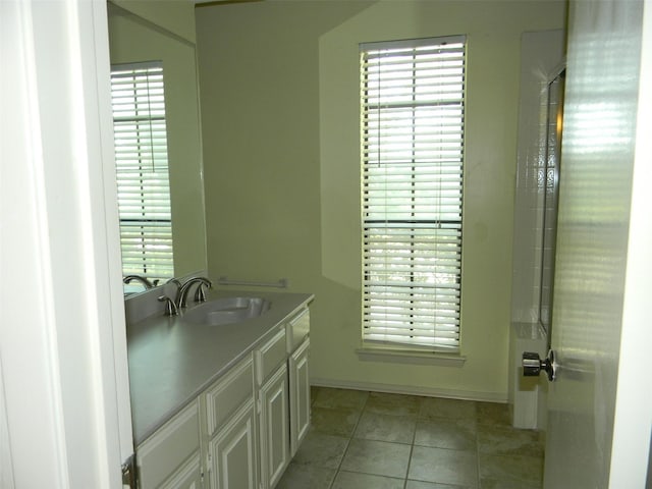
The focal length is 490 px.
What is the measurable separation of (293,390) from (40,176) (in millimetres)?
2081

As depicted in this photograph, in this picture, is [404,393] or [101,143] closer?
[101,143]

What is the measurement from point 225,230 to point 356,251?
39.4 inches

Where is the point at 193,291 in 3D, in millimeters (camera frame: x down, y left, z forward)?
(262, 734, 2721)

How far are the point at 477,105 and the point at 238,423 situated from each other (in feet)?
8.00

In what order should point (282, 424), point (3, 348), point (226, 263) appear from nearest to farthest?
point (3, 348) < point (282, 424) < point (226, 263)

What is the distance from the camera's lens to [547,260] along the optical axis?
3119 millimetres

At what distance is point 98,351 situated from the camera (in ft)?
2.19

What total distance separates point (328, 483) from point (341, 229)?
166 cm

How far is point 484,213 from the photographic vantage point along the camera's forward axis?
10.7 ft

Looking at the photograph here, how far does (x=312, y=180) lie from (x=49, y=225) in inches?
116

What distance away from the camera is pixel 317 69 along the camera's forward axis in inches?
134

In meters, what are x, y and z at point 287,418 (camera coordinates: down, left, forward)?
(0.85, 0.19, 2.43)

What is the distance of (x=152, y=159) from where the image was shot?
7.99 ft

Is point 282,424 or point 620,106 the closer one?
point 620,106

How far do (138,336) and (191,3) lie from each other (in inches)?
72.3

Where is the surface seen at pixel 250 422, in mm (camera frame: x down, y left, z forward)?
(717, 306, 1988)

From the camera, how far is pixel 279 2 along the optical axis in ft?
11.2

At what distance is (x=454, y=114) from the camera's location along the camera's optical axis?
3256mm

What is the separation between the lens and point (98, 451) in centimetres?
69

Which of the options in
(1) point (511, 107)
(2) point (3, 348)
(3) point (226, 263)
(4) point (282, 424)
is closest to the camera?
(2) point (3, 348)

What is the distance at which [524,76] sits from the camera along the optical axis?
310 cm

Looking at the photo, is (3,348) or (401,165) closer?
(3,348)
